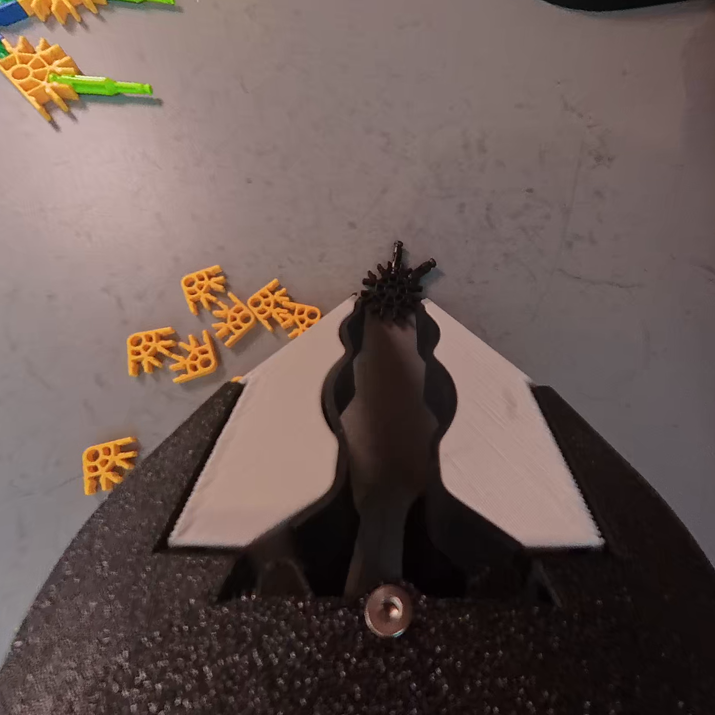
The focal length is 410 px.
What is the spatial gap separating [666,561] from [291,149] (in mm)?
180

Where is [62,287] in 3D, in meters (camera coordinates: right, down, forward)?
(-0.103, -0.025, 0.158)

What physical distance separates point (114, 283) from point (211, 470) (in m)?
0.111

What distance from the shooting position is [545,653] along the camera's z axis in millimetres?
47

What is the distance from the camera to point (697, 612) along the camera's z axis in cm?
5.2

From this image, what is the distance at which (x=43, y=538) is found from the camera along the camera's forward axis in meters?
0.137

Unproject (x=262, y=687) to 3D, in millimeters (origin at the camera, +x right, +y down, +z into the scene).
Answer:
(-10, 36, 48)

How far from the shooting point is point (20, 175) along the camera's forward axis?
169 millimetres

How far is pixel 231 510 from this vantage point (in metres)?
0.071

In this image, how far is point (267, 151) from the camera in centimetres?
17.3

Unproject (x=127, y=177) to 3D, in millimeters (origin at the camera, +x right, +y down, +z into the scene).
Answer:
(-88, -70, 169)

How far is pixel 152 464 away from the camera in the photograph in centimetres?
8.0

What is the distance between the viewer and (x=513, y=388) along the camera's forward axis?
0.305ft

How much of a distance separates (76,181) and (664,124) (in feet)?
0.833

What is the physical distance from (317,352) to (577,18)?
0.732 ft

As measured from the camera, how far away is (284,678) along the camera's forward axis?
48mm
